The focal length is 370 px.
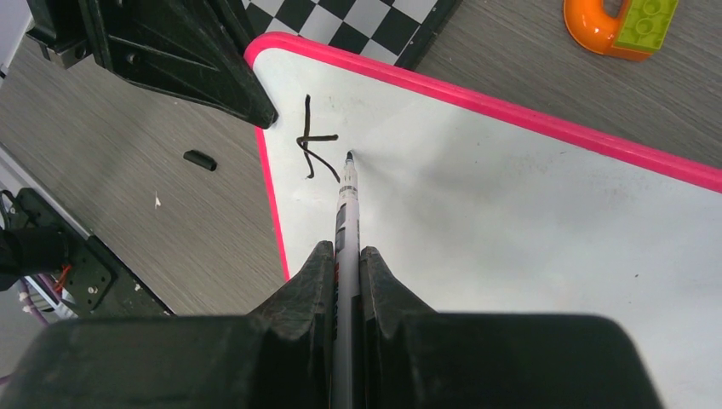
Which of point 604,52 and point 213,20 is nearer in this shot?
point 213,20

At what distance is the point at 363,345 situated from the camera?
0.298 ft

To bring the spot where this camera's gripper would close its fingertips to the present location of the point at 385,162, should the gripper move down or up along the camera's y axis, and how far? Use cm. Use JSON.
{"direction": "up", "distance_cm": 4.2}

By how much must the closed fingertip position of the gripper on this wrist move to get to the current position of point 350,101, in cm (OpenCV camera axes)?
(0.0, -6.8, 2.2)

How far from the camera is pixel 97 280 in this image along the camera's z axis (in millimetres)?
489

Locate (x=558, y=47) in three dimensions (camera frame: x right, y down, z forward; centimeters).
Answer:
(19.3, -15.4, 34.8)

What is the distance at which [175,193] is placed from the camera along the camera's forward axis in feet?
1.520

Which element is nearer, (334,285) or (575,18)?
(334,285)

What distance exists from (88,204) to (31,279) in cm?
15.3

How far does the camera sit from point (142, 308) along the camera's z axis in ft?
1.575

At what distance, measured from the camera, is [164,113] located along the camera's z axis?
46.4cm

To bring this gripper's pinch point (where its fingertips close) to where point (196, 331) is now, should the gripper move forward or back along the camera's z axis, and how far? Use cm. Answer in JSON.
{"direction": "back", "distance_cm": 11.5}

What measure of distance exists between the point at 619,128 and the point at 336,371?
369 mm

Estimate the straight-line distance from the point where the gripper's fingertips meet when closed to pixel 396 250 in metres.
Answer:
0.093

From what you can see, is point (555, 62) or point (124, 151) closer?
point (555, 62)

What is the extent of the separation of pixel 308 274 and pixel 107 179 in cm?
50.2

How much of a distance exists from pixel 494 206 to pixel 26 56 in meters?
0.674

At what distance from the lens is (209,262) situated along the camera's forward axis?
45.4cm

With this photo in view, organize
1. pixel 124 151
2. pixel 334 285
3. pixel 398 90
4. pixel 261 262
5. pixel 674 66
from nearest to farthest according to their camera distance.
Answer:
pixel 334 285, pixel 398 90, pixel 674 66, pixel 261 262, pixel 124 151

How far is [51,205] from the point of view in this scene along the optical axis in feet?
1.700

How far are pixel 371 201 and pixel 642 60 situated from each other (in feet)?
0.976

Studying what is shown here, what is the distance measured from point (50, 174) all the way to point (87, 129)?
92 mm

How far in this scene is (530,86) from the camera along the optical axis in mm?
355

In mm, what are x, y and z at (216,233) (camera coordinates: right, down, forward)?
(-171, 30, 450)

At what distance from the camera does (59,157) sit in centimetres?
51.3

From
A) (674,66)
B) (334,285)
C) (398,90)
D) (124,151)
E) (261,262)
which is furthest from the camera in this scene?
(124,151)

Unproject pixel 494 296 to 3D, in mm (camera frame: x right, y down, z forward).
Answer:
(85, 54, 225)
